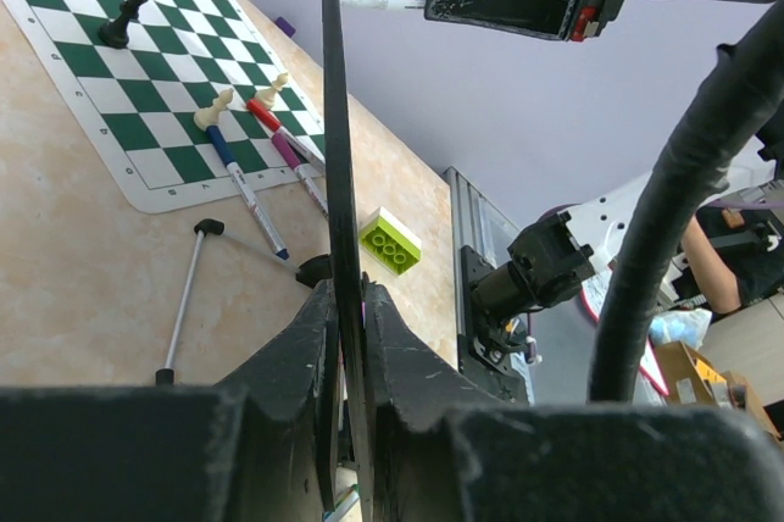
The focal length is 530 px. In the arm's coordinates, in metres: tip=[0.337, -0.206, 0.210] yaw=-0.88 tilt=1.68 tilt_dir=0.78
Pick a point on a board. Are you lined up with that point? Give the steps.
Board: at (134, 89)
Where the gripper would land if it went straight down: (92, 509)
Gap right in the image: about -0.083 m (measured in the arm's xy plane; from this camera angle, the point appears right of the landing spot)
Gap up in the image: about 0.322 m
Image right, in the arm's axes = (cos(yaw), sin(yaw)) = (cos(-0.88), sin(-0.88)) = (0.637, -0.771)
Image up, in the arm's axes = (-sin(yaw), cos(yaw)) = (0.771, 0.637)
Move = gap right * image right + gap up * image up = -0.083 * (0.637, -0.771) + 0.322 * (0.771, 0.637) = (0.195, 0.269) m
Target = tip + move = (0.337, -0.206) + (0.195, 0.269) = (0.532, 0.063) m
Length of the move = sqrt(0.195^2 + 0.269^2) = 0.332 m
Lined up (within 0.02 m)? 0.332 >= 0.02, so no
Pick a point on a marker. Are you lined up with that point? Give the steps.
Marker: at (256, 107)
Where the gripper would land if it went straight down: (92, 509)
Gap right in the image: about 0.025 m
Gap up in the image: about 0.405 m
Image right, in the arm's axes = (cos(yaw), sin(yaw)) = (cos(-0.88), sin(-0.88)) = (0.637, -0.771)
Image up, in the arm's axes = (-sin(yaw), cos(yaw)) = (0.771, 0.637)
Move = gap right * image right + gap up * image up = 0.025 * (0.637, -0.771) + 0.405 * (0.771, 0.637) = (0.328, 0.239) m
Target = tip + move = (0.337, -0.206) + (0.328, 0.239) = (0.665, 0.033) m
Length of the move = sqrt(0.328^2 + 0.239^2) = 0.406 m
Lined up (within 0.02 m)? 0.406 >= 0.02, so no
